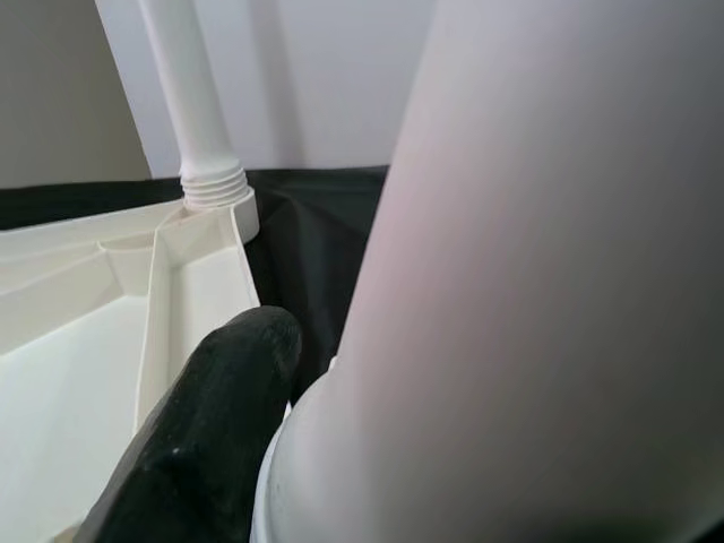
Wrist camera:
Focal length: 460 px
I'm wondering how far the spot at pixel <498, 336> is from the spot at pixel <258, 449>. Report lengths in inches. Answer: about 1.5 inches
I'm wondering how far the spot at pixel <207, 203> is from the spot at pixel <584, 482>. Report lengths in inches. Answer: about 12.4 inches
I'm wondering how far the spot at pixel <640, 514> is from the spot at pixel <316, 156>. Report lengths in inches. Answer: about 17.2 inches
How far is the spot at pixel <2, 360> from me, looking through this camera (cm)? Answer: about 25.3 centimetres
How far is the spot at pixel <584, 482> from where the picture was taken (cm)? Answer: about 6.2 centimetres
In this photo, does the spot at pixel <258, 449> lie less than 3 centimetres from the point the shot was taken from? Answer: no
